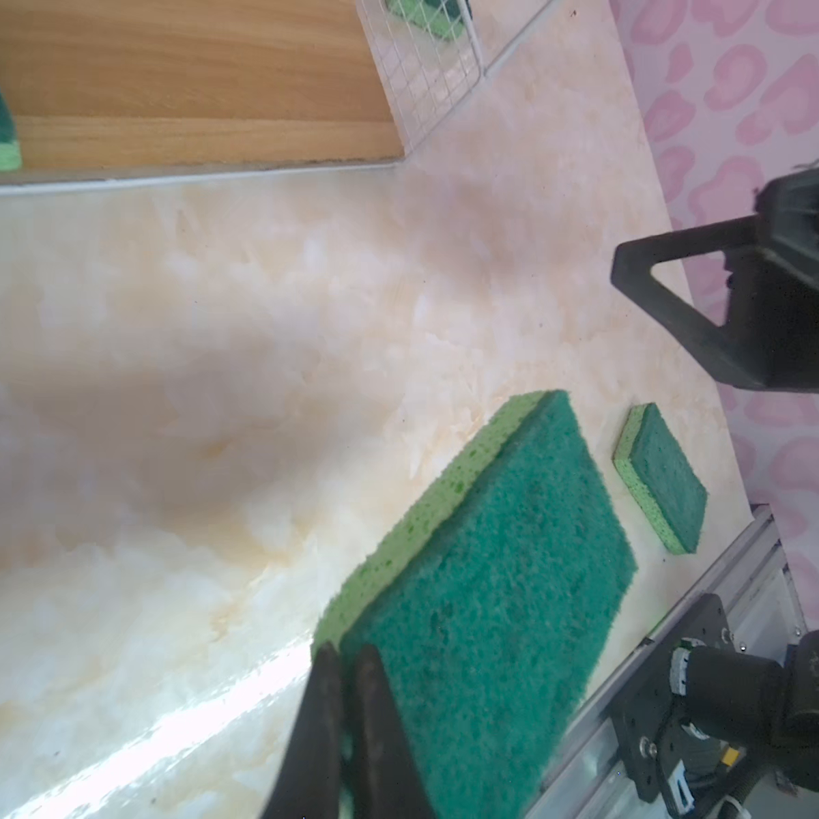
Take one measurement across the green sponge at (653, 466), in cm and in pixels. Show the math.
True size: about 12.6 cm
Endpoints: (626, 420), (698, 542)
Size in pixels = sqrt((698 - 626)^2 + (542 - 420)^2) = 142 px
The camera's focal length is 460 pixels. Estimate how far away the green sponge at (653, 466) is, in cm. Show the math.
Distance from the camera = focal length * true size / size in pixels = 460 * 12.6 / 142 = 40.8 cm
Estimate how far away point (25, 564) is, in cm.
17.2
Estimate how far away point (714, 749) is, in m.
0.380
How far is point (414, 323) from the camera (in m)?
0.299
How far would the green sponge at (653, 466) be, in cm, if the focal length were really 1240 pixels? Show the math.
Distance from the camera = focal length * true size / size in pixels = 1240 * 12.6 / 142 = 110.0 cm
